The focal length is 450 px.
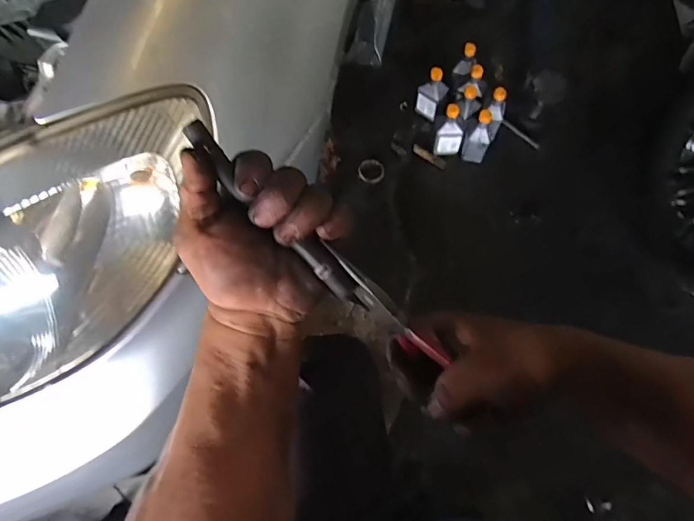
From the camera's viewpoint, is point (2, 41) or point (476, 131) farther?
point (476, 131)

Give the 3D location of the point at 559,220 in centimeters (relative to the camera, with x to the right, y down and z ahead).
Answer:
(82.2, -15.4, 170.5)

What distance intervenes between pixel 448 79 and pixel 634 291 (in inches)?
41.67

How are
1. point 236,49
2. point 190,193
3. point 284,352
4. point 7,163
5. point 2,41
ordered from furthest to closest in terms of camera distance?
point 2,41
point 236,49
point 7,163
point 284,352
point 190,193

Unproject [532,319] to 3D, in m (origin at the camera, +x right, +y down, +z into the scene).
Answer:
(0.759, 0.239, 1.828)

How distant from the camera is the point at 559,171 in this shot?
1.666 m

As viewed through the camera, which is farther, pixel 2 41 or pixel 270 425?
pixel 2 41

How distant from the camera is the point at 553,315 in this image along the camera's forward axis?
69.67 inches

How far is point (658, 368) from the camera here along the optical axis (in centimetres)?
29.9

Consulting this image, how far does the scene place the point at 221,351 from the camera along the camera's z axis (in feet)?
0.976

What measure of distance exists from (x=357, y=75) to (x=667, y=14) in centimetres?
122.8

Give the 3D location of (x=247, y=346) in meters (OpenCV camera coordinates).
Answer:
(-0.065, 0.055, 0.298)

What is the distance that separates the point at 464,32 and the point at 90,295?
1899mm

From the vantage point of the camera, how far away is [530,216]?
5.808ft

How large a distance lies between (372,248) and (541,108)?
2.613ft

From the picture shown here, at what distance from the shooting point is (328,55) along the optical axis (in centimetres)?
60.2

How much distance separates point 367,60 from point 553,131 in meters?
0.814

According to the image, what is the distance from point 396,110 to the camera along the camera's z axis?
1.679m

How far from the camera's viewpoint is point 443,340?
32.0 cm

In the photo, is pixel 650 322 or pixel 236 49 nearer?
pixel 236 49

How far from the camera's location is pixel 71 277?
1.486 feet

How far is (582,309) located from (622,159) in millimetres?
579

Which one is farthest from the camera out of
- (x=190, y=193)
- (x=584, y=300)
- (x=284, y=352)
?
(x=584, y=300)
